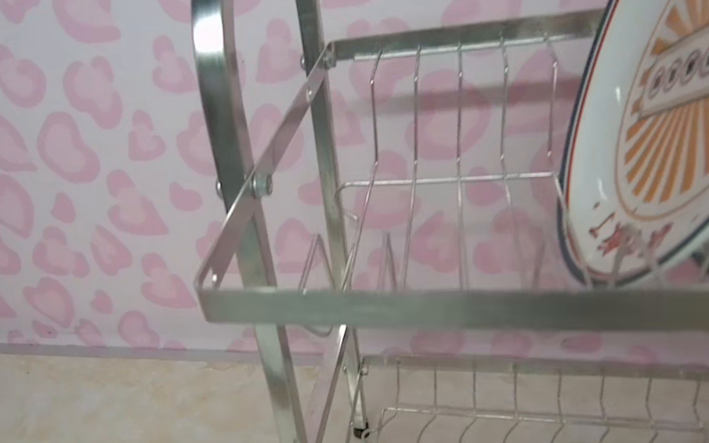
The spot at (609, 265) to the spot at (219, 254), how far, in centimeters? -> 15.3
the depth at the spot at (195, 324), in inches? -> 24.9
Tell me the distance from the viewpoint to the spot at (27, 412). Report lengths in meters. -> 0.550
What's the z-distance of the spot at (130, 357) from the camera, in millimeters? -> 627
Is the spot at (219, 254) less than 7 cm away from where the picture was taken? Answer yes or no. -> No.
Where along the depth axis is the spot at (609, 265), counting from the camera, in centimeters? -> 22.3
